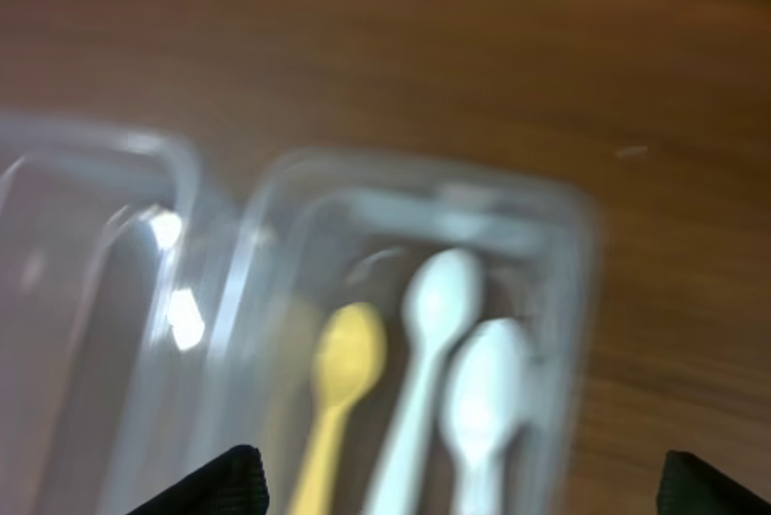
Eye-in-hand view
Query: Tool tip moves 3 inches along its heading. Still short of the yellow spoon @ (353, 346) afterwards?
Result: yes
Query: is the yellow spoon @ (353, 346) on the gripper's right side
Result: no
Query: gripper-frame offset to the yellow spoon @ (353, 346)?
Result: left: 6.0 centimetres, down: 8.0 centimetres, forward: 17.4 centimetres
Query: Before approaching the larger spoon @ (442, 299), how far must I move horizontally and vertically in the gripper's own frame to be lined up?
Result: left: 1.1 centimetres, down: 5.7 centimetres
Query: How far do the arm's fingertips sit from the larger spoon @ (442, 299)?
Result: roughly 19.3 centimetres
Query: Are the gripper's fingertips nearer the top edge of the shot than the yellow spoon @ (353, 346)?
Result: no
